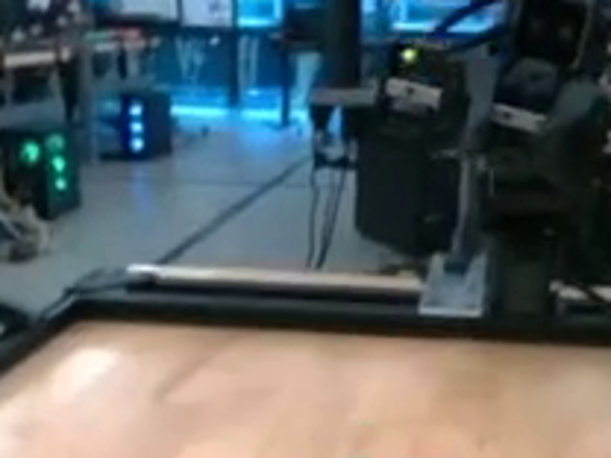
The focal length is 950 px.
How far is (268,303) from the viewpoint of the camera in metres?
0.809

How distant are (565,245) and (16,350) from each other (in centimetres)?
42.7

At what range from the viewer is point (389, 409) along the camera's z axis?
61.6cm

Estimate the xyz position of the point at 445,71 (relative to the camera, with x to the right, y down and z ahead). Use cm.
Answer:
(8.8, -9.6, 60.3)

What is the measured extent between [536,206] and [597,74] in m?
0.146

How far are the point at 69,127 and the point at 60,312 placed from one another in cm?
449.3

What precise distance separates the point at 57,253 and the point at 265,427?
393.8cm

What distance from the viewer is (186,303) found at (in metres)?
0.814

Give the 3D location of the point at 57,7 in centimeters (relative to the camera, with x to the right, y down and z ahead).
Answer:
(-127.7, -113.5, 533.5)

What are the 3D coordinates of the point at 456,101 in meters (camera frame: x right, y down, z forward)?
(0.095, -0.077, 0.596)

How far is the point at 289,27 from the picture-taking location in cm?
566.8

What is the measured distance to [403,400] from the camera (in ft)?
2.077

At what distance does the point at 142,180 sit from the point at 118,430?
520.9cm

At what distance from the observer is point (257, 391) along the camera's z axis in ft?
2.130

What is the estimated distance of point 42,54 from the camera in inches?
197.04

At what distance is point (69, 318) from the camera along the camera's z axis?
796 mm

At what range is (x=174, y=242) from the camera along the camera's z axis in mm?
4477
